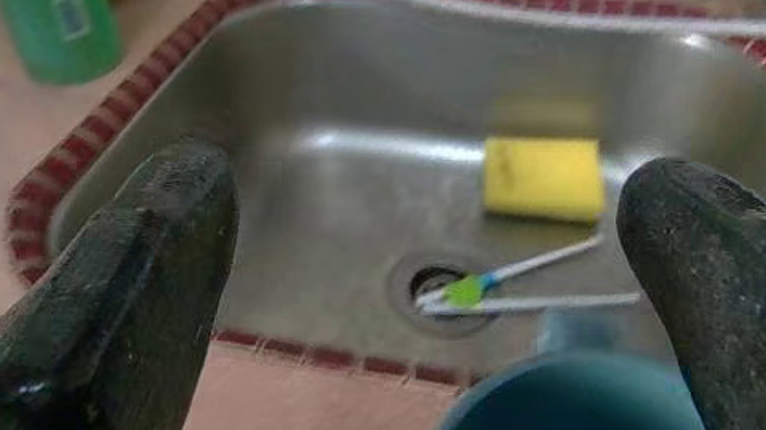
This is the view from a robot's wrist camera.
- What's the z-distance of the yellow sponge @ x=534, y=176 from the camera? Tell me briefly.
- The depth of the yellow sponge @ x=534, y=176 is 52.5cm.
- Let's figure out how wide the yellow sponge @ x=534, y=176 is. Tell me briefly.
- The estimated width of the yellow sponge @ x=534, y=176 is 9.4cm.
